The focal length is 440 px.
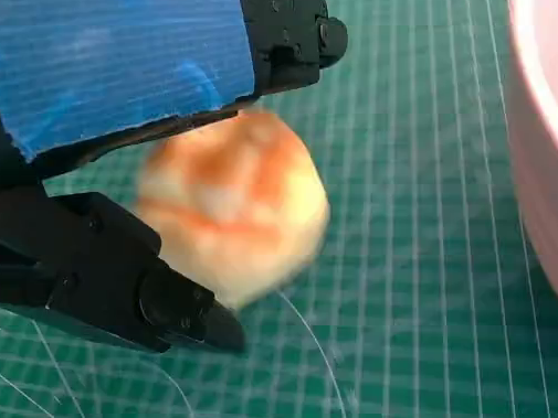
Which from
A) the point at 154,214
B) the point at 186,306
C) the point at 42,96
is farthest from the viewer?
the point at 154,214

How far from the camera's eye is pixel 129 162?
0.762 ft

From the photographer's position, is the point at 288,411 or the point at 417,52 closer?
the point at 288,411

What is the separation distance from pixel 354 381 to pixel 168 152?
0.102m

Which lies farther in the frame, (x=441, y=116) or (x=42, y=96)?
(x=441, y=116)

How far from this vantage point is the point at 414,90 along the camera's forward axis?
21.8 cm

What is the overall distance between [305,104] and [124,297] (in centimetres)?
16.5

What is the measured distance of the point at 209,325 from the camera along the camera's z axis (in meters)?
0.104

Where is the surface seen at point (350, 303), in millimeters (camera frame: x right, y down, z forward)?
(27, 37, 166)

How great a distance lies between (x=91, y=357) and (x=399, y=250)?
133 millimetres

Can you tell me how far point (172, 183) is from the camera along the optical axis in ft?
0.467

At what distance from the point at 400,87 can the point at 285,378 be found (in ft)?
0.493

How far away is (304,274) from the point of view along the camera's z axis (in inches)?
6.95

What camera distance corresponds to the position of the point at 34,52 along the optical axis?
0.053 metres

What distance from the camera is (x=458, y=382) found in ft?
0.474

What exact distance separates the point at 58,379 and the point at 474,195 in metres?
0.187

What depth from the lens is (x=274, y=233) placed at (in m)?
0.141

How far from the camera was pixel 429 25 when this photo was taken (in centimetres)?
24.0

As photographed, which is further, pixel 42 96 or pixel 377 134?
pixel 377 134

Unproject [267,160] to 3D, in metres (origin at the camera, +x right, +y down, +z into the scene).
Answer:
(-0.004, -0.016, 0.146)

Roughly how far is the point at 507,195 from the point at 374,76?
92 millimetres

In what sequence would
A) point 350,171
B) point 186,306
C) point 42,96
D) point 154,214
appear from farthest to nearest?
point 350,171 → point 154,214 → point 186,306 → point 42,96

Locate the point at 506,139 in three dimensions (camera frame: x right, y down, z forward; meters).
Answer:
(0.099, -0.030, 0.192)
